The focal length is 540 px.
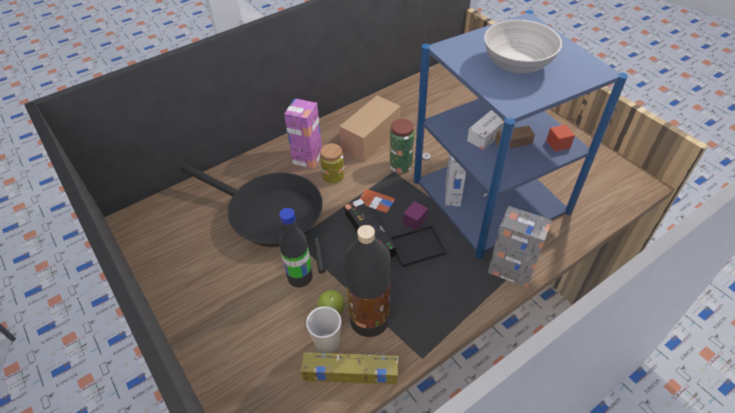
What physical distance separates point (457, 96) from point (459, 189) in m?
0.486

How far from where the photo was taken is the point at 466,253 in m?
1.303

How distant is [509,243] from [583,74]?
1.233ft

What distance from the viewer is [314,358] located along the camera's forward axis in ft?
3.564

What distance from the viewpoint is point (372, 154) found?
5.066ft

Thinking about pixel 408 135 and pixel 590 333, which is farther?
pixel 408 135

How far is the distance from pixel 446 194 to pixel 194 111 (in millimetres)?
686

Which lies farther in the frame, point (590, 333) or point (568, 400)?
point (568, 400)

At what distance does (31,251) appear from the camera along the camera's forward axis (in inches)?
88.83

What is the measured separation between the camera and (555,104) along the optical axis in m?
1.021

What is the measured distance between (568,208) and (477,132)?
34.6 centimetres

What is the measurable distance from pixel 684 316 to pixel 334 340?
1534 mm

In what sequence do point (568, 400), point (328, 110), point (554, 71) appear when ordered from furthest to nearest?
point (328, 110) → point (568, 400) → point (554, 71)

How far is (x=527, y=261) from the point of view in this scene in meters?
1.173

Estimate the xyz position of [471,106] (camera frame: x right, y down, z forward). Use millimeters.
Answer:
(257, -247, 1334)

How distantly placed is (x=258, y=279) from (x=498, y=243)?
1.832 feet

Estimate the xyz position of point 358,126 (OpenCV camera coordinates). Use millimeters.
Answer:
(-26, -221, 1487)

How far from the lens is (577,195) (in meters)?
1.320

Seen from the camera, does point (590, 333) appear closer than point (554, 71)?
Yes

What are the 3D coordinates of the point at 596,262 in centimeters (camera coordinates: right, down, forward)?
(77.3, 18.9, 181.2)

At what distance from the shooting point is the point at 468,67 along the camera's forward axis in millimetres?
1096

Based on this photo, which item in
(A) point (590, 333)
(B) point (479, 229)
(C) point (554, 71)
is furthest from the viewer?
(B) point (479, 229)

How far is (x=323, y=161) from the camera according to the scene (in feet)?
4.635
